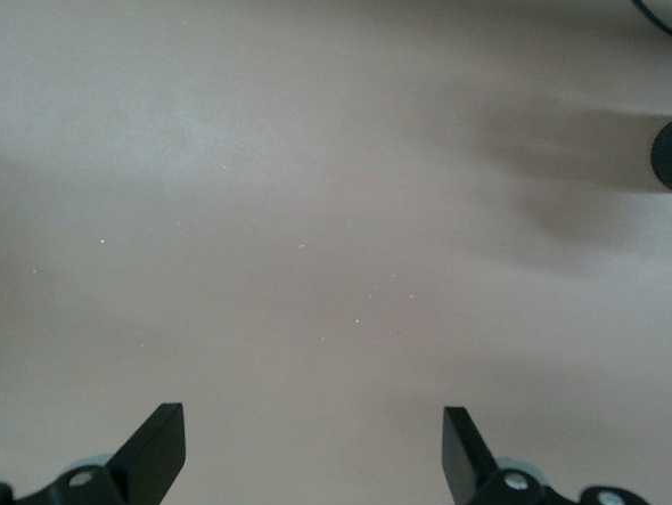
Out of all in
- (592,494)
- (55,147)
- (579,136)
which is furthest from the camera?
(55,147)

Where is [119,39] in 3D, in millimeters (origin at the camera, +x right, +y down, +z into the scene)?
(-279, -275, 573)

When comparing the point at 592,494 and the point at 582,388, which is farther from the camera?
the point at 582,388

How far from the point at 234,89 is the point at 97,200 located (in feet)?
0.76

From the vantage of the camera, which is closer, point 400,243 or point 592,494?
point 592,494

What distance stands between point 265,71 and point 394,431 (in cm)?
49.8

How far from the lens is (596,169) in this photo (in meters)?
0.55

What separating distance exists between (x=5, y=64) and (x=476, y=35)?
609 mm

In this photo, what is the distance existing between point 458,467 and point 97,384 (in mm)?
604

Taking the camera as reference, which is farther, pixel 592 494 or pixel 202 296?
pixel 202 296

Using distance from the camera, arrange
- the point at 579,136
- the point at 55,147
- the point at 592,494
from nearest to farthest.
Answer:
the point at 592,494 < the point at 579,136 < the point at 55,147

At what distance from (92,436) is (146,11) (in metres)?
0.57

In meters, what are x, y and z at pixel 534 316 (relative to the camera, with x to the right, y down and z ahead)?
(0.258, 0.083, 0.562)

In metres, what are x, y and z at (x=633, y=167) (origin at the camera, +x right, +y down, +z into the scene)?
(0.378, -0.108, 0.546)

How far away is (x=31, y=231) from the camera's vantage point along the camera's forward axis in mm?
592

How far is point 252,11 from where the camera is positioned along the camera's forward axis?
0.56 m

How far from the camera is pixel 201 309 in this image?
58.5 centimetres

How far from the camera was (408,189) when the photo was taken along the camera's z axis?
563 mm

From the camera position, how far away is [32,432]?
0.61 meters

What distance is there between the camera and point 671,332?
554mm

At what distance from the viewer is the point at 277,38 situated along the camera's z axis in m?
0.56

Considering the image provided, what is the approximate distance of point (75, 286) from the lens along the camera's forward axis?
593 mm

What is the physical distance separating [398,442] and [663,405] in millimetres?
351
